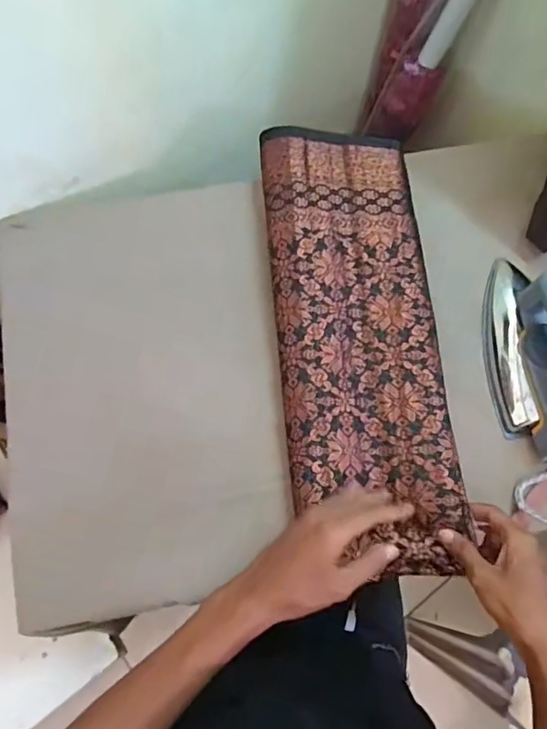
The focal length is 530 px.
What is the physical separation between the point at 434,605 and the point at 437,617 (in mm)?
27

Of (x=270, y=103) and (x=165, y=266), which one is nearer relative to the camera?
(x=165, y=266)

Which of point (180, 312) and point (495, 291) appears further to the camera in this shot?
point (180, 312)

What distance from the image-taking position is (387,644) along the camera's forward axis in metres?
0.613

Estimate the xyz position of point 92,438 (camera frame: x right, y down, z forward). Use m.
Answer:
(-0.234, 0.096, 0.688)

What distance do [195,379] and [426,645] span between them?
0.856 m

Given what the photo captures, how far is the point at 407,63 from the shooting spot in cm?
77.7

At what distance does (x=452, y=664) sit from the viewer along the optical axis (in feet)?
3.668

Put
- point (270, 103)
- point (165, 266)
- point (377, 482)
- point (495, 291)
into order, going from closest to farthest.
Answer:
point (377, 482) → point (495, 291) → point (165, 266) → point (270, 103)

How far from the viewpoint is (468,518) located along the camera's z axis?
0.505 m

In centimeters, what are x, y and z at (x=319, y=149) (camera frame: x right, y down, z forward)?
(5.5, -25.6, 62.6)

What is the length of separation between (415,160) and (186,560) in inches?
24.01

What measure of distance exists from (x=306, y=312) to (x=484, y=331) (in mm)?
206

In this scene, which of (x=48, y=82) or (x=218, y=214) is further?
(x=218, y=214)

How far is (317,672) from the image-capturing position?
43.3 cm

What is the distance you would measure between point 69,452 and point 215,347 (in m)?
0.245

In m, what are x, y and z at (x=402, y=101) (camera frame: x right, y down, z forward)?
(0.203, -0.412, 0.823)

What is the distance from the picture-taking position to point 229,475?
2.558 feet

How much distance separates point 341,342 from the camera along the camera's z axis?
1.845 feet

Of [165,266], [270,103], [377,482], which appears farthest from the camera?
[270,103]

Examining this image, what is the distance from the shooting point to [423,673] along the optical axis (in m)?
1.159

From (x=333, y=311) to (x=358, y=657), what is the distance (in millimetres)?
352

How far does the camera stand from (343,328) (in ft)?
1.859
